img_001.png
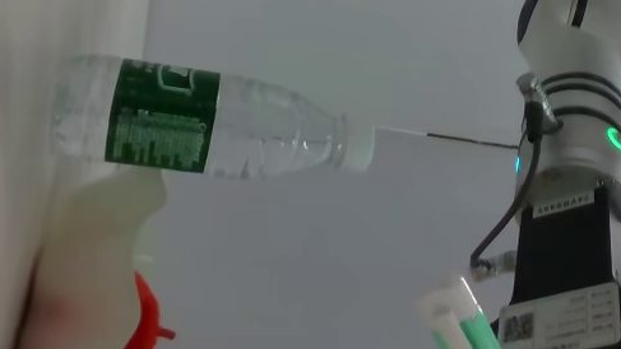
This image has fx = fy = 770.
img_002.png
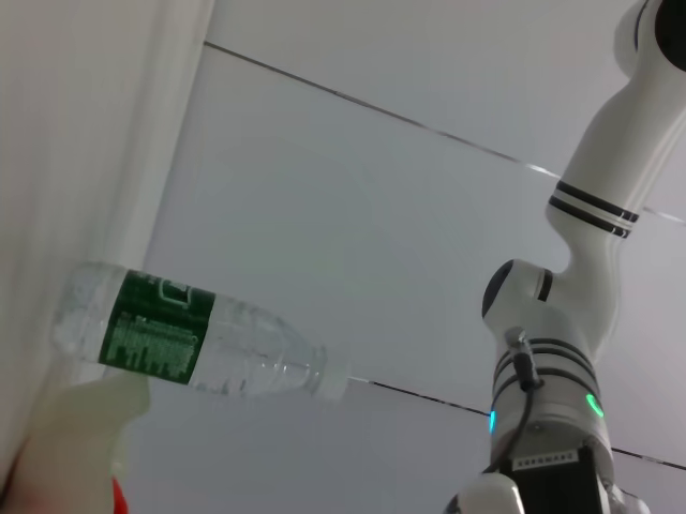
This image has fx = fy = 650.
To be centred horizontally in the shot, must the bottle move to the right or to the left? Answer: Right
